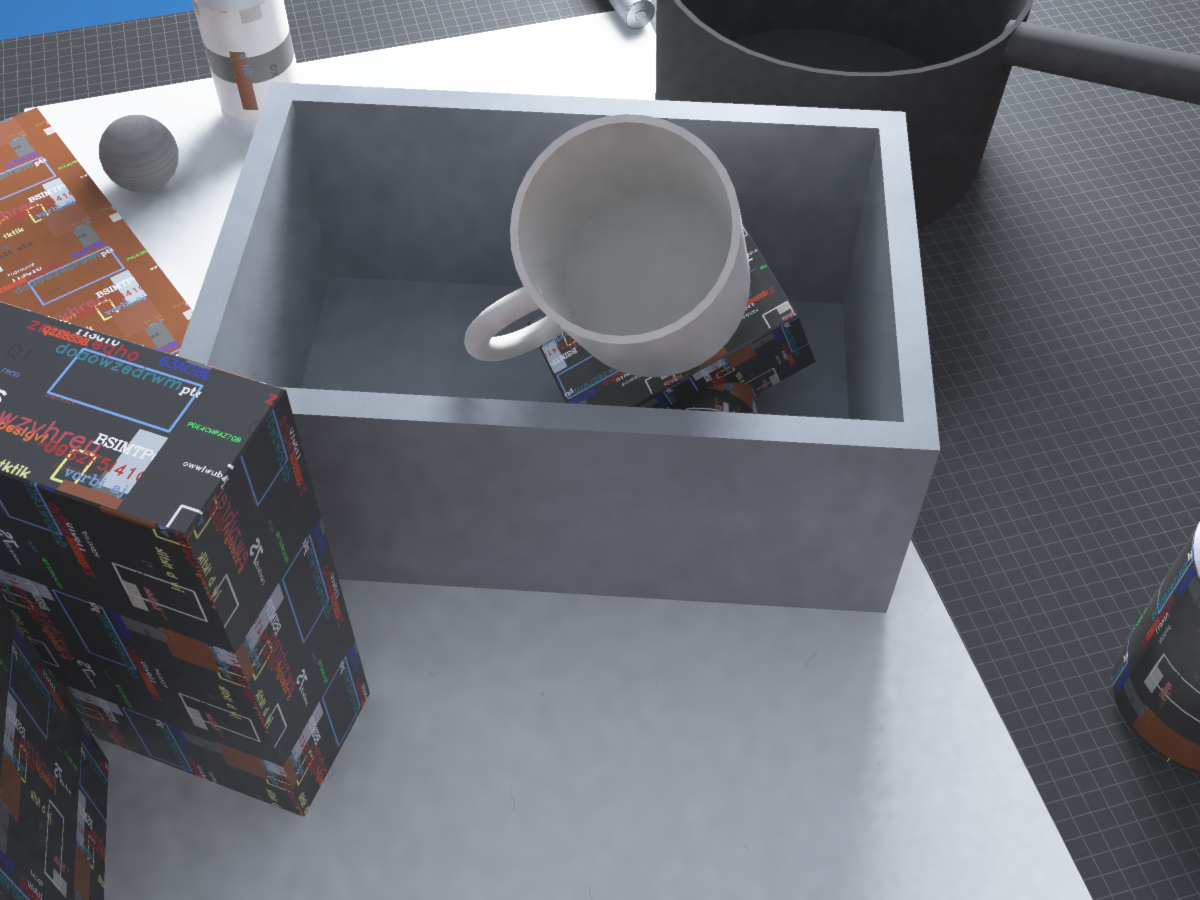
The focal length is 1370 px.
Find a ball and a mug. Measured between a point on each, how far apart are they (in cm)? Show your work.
Ball: pixel (138, 153), depth ≈ 75.0 cm
Mug: pixel (624, 250), depth ≈ 60.8 cm
Gap across the image ≈ 27.3 cm
Depth gap = 75.0 - 60.8 = 14.2 cm
Total distance = sqrt(gap across the image^2 + depth gap^2) = sqrt(27.3^2 + 14.2^2) = 30.8 cm
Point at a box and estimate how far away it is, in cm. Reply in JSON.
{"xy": [173, 559], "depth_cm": 40.9}
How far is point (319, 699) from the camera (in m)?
0.533
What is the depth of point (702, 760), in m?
0.571
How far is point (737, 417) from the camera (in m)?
0.529
